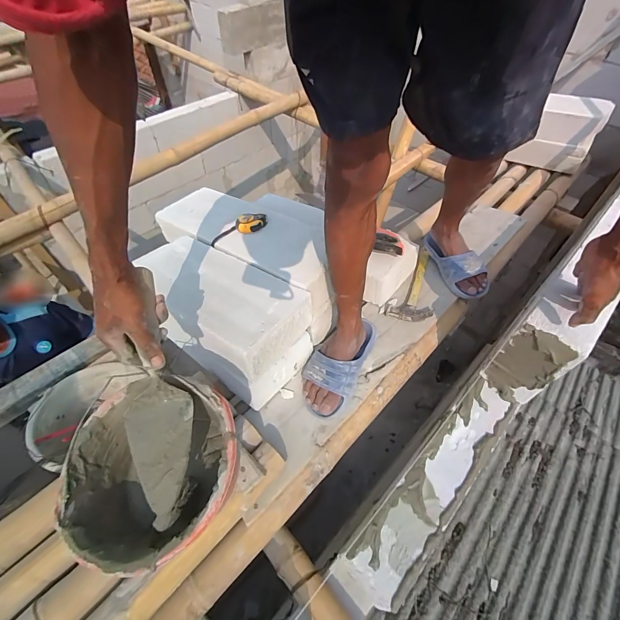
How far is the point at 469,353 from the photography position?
2301mm

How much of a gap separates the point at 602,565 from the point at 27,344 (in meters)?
2.682

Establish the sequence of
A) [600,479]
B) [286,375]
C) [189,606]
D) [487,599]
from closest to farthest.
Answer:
[189,606] < [286,375] < [487,599] < [600,479]

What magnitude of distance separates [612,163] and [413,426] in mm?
1743

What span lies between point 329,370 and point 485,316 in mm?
1839

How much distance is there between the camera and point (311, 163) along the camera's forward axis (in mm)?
2617

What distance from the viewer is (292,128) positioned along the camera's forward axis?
242.3 cm

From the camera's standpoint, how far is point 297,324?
2.307 ft

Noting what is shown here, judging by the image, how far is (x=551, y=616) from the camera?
1.373 metres

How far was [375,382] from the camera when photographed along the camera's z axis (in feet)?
2.459

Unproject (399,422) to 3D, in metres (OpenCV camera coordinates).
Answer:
(0.616, 0.772, 2.252)

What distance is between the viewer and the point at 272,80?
204.5 centimetres

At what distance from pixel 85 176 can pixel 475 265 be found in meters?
0.868

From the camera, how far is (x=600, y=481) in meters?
1.809

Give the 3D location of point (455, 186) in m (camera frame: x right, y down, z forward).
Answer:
(0.319, -0.271, 0.723)

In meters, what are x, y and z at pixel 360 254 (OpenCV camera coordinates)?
(0.089, -0.098, 0.582)

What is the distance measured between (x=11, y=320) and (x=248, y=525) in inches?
49.73

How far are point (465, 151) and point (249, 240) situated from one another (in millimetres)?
530

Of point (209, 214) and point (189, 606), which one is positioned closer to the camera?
point (189, 606)

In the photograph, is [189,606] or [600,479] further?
[600,479]

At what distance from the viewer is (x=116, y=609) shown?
18.43 inches

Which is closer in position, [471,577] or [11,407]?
[11,407]

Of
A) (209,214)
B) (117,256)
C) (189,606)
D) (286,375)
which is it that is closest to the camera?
(117,256)
